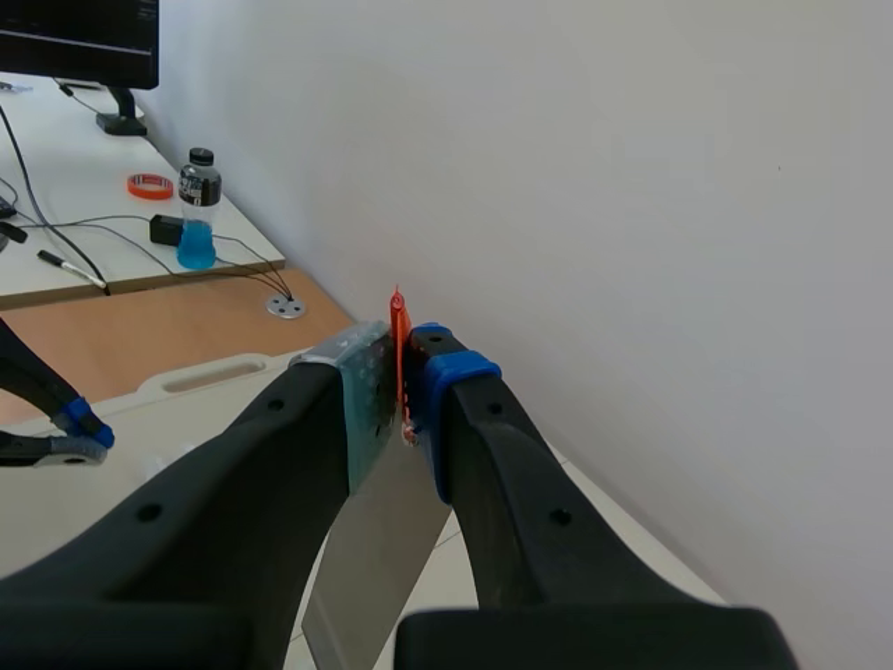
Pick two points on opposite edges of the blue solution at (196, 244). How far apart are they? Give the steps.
Actual span ~ 9.0 cm
Endpoints: (196, 221), (196, 268)
Span in pixels = 268 - 221 = 47 px
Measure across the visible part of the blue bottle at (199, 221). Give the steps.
Actual span ~ 22.6 cm
Endpoints: (198, 268), (201, 148)
Span in pixels = sqrt((201 - 198)**2 + (268 - 148)**2) = 120 px
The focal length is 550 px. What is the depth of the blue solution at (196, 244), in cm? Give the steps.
Distance from the camera = focal length * actual span / span in pixels = 550 * 9.0 / 47 = 105.3 cm
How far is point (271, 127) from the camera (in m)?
1.121
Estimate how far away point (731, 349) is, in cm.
58.8
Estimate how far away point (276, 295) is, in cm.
106.4
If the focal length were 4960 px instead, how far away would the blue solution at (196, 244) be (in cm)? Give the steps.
Distance from the camera = focal length * actual span / span in pixels = 4960 * 9.0 / 47 = 949.8 cm
